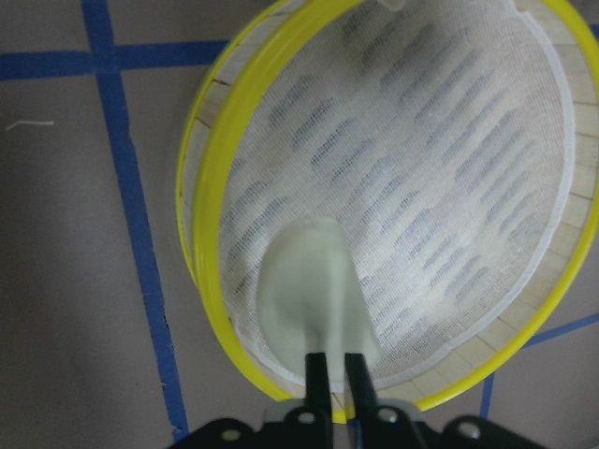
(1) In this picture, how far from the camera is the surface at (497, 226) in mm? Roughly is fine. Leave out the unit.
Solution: 257
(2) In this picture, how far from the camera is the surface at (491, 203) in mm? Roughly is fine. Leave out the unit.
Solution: 250
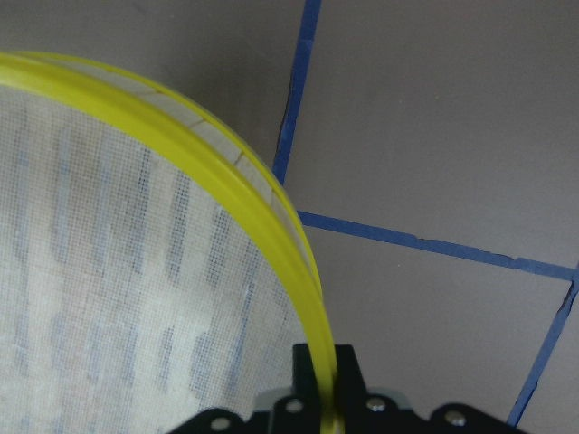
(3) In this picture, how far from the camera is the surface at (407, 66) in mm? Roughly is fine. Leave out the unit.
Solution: 272
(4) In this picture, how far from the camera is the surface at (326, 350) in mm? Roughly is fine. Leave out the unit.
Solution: 127
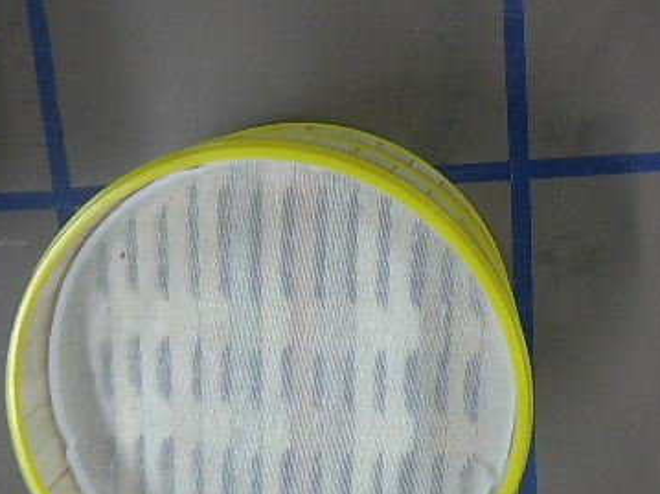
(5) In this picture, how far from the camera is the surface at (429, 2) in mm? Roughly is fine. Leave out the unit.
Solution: 422
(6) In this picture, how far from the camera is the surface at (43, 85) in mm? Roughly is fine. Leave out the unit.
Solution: 461
